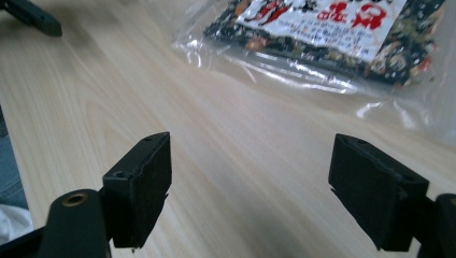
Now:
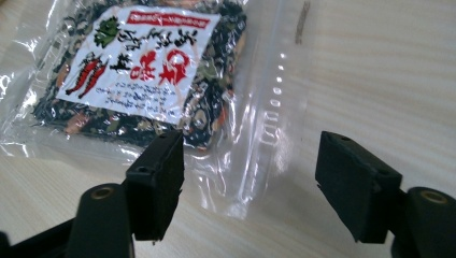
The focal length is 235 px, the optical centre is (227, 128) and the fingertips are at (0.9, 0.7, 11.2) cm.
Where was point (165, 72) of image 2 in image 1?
[358, 19]
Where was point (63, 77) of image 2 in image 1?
[243, 9]
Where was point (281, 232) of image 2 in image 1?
out of view
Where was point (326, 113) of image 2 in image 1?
out of view
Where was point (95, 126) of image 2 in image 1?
[277, 48]
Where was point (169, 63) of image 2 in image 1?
[363, 13]
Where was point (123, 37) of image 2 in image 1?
out of view
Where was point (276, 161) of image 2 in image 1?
out of view
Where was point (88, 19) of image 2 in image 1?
out of view
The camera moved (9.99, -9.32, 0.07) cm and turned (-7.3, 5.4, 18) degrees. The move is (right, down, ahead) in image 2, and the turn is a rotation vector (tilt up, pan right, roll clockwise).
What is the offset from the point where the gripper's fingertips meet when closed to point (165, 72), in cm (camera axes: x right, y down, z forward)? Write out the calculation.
In image 1: (358, 19)
Lens distortion: small
Corrected for the turn = (358, 19) rotated by (7.3, -5.4, -18) degrees = (294, -48)
Shift in x = 294 - 165 = 129 px
Pixels from centre = 294 - 227 = 67 px
Depth = (focal length · move right - pixels from centre · move ahead) / shift = (235 · 9.99 - 67 · 0.07) / 129 = (2347.65 - 4.69) / 129 = 2342.96 / 129 = 18.2 cm
Right of the camera = (x - centre x) · depth / focal length = (165 - 227) · 18.2 / 235 = -4.8 cm
Down from the camera = (y - centre y) · depth / focal length = (72 - 128) · 18.2 / 235 = -4.3 cm
Offset = (right, down, depth) - fingertips = (-4.8, -4.3, 18.2) - (0.9, 0.7, 11.2) = (-5.7, -5.0, 7.0) cm
If I closed now, would that point be between the fingertips? no
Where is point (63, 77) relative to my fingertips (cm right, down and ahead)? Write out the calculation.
In image 1: (243, 9)
Lens distortion: small
Corrected for the turn = (243, 9) rotated by (7.3, -5.4, -18) degrees = (176, -27)
Shift in x = 176 - 63 = 113 px
Pixels from centre = 176 - 227 = -51 px
Depth = (focal length · move right - pixels from centre · move ahead) / shift = (235 · 9.99 - (-51) · 0.07) / 113 = (2347.65 - (-3.57)) / 113 = 2351.22 / 113 = 20.8 cm
Right of the camera ≈ -14.7 cm
Down from the camera ≈ -4.6 cm
Offset = (right, down, depth) - fingertips = (-14.7, -4.6, 20.8) - (0.9, 0.7, 11.2) = (-15.6, -5.3, 9.6) cm
If I closed now, would that point be between the fingertips? no
